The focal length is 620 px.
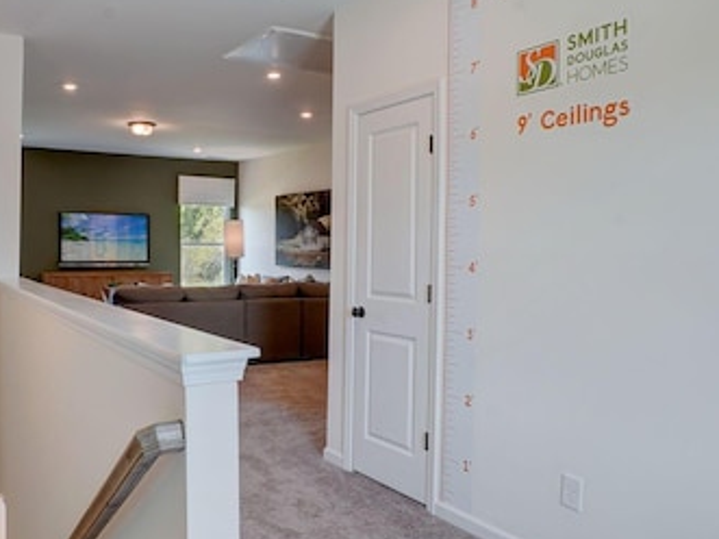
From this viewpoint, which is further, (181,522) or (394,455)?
(394,455)

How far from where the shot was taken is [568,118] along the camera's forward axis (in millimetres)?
2628

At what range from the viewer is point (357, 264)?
358 centimetres

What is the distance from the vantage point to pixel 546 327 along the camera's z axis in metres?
2.72

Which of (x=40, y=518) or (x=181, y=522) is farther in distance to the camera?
(x=40, y=518)

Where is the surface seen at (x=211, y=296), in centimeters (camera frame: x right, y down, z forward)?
(-158, 29, 639)

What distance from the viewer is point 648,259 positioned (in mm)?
2417

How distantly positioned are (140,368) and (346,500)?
6.36 ft

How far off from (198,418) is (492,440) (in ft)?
6.18

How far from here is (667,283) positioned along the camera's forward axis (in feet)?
7.77

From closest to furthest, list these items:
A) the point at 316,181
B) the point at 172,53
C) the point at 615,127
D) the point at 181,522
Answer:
the point at 181,522 → the point at 615,127 → the point at 172,53 → the point at 316,181

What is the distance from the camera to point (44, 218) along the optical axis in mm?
8423

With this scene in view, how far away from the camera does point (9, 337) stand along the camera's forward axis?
3286mm

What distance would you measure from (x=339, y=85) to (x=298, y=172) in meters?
5.41

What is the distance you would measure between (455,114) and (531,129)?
0.41m

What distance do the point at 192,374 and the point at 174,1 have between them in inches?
113

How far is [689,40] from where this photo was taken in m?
2.30

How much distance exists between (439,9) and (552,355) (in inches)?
66.1

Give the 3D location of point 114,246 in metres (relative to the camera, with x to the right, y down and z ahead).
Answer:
(-3.80, -0.35, 9.03)

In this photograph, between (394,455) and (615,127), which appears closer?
(615,127)

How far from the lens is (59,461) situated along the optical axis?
2.30 m

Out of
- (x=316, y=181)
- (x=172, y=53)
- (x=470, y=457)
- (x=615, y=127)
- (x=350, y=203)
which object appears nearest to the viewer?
(x=615, y=127)

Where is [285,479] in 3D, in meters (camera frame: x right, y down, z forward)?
(-0.42, 1.15, 3.41)
